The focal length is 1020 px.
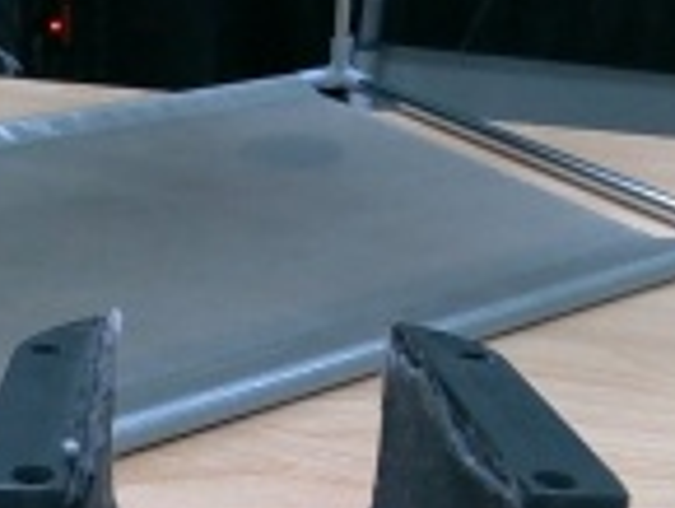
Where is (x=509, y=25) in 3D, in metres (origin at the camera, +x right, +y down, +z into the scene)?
(0.286, -0.388, 1.881)

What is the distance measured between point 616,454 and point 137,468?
0.133m

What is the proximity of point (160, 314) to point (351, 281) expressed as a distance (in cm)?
7.4

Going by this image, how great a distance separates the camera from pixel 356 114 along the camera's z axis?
1.834 ft

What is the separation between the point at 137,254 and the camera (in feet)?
1.266

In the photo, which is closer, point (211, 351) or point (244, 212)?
point (211, 351)

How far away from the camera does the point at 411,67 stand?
178.1 cm

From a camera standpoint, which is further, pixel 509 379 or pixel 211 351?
pixel 211 351

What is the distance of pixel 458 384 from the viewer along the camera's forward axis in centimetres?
9.4

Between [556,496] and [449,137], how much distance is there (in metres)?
0.471

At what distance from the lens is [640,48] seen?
190.3 centimetres

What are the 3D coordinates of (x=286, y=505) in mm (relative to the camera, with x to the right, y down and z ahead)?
(-13, 65, 258)

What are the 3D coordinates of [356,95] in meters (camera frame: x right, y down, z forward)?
(0.008, -0.087, 0.590)

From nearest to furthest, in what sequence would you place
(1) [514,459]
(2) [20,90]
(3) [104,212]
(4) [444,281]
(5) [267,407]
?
(1) [514,459]
(5) [267,407]
(4) [444,281]
(3) [104,212]
(2) [20,90]

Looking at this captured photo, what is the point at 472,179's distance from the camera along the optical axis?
482mm

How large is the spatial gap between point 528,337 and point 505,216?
0.338 ft

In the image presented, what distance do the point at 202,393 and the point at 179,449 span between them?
0.023 m

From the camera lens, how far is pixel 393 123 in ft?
1.814

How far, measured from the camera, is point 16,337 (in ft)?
1.054

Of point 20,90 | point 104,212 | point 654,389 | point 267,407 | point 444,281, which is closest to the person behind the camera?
point 267,407

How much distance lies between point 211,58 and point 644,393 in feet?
4.822

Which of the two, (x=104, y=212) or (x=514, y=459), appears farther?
(x=104, y=212)

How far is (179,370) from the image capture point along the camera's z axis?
1.023 feet
